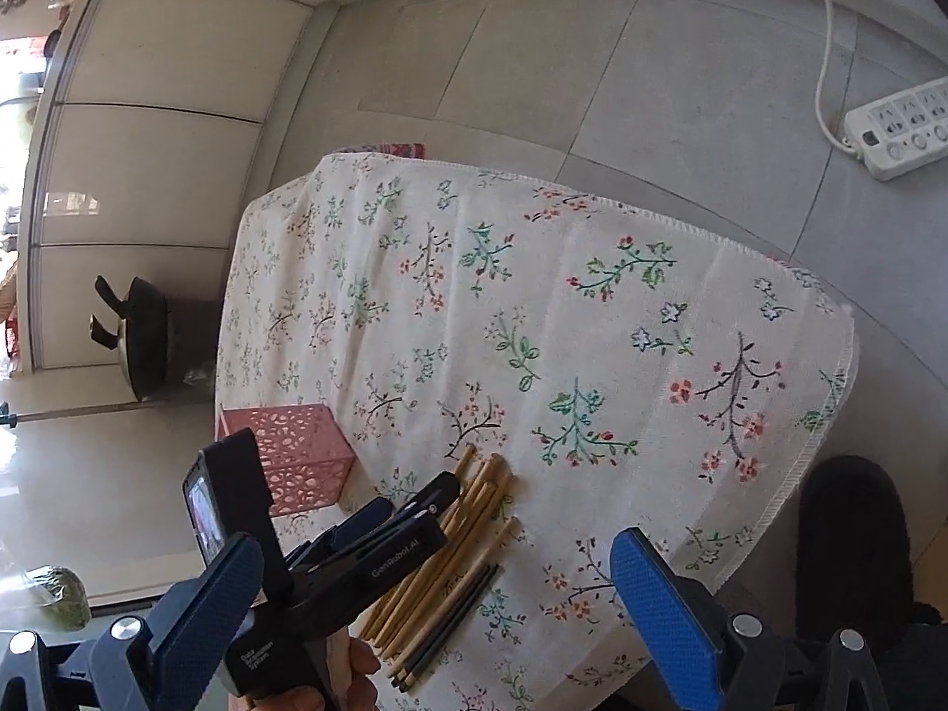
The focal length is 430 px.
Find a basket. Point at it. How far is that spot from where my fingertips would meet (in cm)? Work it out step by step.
Where the fingertips would meet: at (441, 536), depth ≈ 12.9 cm
Basket: at (305, 458), depth ≈ 32.6 cm
Ahead = object depth − fingertip depth = 32.6 − 12.9 = 19.7 cm
Right of the fingertips ≈ -10.4 cm
Down from the fingertips ≈ -0.4 cm
Total distance = √(ahead² + right² + down²) = √(19.7² + (-10.4)² + (-0.4)²) = 22.3 cm
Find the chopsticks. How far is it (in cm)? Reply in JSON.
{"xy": [445, 570], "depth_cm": 28.0}
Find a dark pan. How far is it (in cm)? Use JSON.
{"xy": [144, 346], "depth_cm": 87.8}
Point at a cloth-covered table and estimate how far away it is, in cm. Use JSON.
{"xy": [586, 248], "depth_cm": 18.8}
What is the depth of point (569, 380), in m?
0.204
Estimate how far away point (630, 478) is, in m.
0.184
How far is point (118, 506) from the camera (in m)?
0.744
